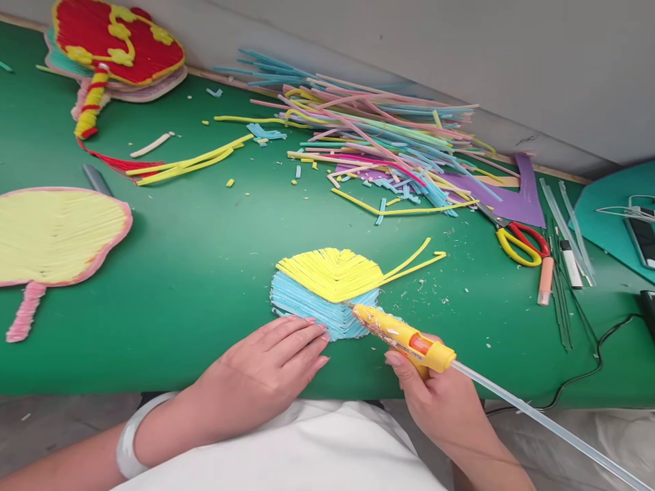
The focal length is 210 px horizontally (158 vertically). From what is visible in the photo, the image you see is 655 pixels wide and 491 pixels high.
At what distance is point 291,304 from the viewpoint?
25.4 centimetres

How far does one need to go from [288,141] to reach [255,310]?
34.6 cm

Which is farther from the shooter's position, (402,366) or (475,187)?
(475,187)

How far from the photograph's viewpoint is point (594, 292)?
407 millimetres

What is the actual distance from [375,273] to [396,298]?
0.181ft

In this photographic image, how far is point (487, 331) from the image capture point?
1.022ft

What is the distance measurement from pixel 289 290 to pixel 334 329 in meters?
0.081

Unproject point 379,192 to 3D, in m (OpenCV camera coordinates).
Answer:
(0.087, -0.118, 0.364)

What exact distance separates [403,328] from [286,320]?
121 millimetres

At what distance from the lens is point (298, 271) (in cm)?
26.6

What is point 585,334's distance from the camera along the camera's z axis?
14.26 inches

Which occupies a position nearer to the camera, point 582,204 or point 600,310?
point 600,310

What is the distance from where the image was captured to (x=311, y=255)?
27.8cm

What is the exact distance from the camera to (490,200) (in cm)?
43.0

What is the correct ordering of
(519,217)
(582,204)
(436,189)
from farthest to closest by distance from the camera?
(582,204) → (519,217) → (436,189)

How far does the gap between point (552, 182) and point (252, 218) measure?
686 mm

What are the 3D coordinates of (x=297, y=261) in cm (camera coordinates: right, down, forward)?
(-3.9, 2.8, 27.0)

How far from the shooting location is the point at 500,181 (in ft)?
1.503

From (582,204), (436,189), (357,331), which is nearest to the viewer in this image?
(357,331)

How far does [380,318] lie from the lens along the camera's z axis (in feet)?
0.716

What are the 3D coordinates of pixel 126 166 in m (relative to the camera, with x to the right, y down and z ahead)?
(-0.257, -0.133, 0.272)

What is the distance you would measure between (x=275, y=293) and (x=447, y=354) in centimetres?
18.4

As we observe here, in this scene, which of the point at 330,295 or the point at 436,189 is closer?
the point at 330,295
